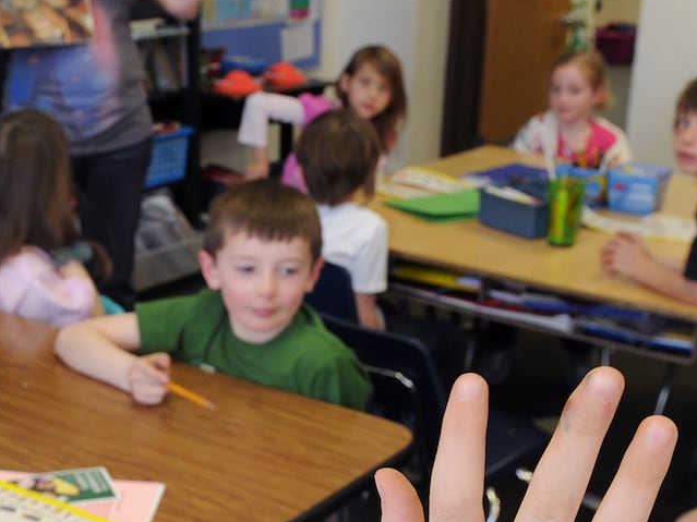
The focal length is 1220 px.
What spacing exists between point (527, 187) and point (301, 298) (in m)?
1.48

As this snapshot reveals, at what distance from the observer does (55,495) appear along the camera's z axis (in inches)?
57.5

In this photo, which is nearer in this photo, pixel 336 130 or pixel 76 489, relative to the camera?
pixel 76 489

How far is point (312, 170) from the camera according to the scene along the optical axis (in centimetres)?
273

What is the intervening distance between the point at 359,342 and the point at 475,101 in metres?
4.33

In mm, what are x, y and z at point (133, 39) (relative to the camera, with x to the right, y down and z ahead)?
(-672, -693, 3746)

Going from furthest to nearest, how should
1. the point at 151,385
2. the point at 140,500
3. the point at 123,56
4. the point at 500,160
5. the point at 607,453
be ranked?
the point at 500,160
the point at 123,56
the point at 151,385
the point at 140,500
the point at 607,453

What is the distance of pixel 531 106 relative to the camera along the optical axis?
263 inches

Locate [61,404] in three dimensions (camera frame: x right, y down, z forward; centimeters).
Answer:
(-42, 21, 175)

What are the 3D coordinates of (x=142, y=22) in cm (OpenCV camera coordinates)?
(-75, -87, 435)

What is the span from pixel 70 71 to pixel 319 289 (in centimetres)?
111

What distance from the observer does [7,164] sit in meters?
2.23

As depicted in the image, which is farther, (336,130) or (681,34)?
(681,34)

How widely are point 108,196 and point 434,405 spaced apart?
5.17ft

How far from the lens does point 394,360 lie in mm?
2047

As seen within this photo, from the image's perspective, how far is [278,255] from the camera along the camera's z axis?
6.09 ft

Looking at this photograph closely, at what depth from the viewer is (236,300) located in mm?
1888

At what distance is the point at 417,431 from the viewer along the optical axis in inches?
84.0

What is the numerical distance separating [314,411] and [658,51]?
3841 mm

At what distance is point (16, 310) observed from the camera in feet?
7.29

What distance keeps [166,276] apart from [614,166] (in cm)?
178

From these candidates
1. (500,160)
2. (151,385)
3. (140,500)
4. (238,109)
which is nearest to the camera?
(140,500)

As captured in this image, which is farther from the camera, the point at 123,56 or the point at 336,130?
the point at 123,56
